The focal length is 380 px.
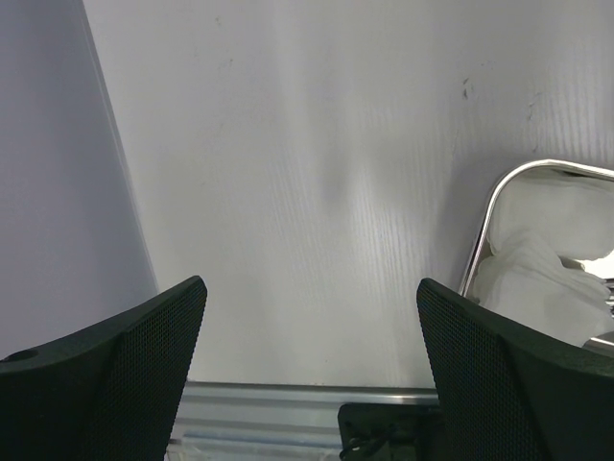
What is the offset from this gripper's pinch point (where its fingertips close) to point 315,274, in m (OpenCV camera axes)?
(0.003, 0.014, 0.170)

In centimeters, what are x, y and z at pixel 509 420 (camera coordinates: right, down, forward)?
(4.2, 4.0, 8.0)

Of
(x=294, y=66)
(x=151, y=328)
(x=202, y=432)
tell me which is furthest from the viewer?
(x=202, y=432)

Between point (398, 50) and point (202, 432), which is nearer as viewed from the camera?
point (398, 50)

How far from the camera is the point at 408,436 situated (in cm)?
33.6

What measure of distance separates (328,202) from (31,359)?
243 millimetres

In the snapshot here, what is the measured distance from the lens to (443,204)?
0.903 ft

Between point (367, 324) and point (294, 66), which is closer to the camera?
point (294, 66)

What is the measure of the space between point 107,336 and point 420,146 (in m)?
0.238

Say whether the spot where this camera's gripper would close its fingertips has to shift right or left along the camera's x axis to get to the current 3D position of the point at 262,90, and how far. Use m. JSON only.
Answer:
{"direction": "left", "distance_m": 0.038}

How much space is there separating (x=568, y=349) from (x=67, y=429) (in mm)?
100

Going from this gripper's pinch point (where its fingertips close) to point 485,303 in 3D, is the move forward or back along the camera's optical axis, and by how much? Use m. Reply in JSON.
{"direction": "forward", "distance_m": 0.098}

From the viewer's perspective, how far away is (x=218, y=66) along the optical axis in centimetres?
29.1

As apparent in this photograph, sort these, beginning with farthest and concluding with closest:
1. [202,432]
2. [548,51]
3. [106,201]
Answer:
[202,432]
[106,201]
[548,51]

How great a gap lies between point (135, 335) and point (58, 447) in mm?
28

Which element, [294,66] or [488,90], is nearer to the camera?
[488,90]

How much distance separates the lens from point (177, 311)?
11.9 centimetres

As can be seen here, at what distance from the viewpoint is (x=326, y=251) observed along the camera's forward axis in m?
0.310

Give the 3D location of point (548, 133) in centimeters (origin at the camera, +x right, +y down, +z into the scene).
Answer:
(15.5, -6.6, 24.5)

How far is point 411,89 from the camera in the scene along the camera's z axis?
0.852 feet

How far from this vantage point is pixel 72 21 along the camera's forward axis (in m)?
0.313

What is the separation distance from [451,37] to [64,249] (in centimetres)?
35.1

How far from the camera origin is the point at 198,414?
40.0 cm

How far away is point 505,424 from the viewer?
82mm

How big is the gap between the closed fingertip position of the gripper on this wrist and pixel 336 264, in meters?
0.163

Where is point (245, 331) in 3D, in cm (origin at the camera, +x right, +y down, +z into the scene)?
(-6.5, 9.4, 35.5)

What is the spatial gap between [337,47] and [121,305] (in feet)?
1.051
